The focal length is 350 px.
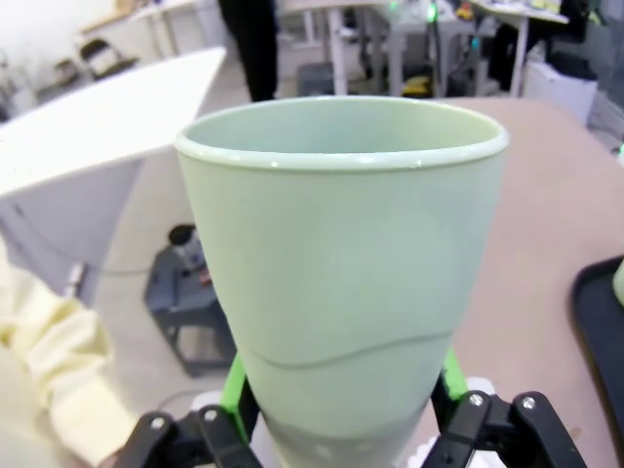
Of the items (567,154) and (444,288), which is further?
(567,154)

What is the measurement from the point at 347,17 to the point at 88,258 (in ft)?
10.034

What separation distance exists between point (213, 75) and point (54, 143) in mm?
463

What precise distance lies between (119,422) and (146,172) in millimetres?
2236

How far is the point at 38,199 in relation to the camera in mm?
1388

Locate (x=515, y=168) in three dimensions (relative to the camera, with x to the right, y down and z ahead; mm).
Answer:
(298, -105, 455)

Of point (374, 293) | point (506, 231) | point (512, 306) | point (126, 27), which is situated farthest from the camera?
point (126, 27)

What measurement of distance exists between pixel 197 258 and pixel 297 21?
139.41 inches

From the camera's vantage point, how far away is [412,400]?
9.8 centimetres

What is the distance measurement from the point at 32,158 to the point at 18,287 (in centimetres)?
71.9

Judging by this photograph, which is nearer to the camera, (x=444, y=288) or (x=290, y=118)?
(x=444, y=288)

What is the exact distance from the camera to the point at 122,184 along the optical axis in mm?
2050

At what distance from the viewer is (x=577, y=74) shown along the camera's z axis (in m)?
1.546

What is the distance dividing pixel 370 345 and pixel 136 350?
58.62 inches

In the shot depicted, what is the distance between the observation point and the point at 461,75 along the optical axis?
2.053m

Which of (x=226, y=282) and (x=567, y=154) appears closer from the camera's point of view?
(x=226, y=282)

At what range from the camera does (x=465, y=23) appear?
152.3cm

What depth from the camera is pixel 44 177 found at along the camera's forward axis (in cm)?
63.1

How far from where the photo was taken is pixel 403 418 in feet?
0.337

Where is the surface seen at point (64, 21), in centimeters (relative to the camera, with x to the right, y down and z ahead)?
(-302.4, -268.9, 300.9)

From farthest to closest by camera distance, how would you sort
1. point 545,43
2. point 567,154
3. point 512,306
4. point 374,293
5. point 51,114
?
point 545,43 → point 51,114 → point 567,154 → point 512,306 → point 374,293

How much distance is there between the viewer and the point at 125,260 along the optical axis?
165.1 cm

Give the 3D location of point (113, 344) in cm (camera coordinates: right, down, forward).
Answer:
(-87.0, 46.0, 136.6)
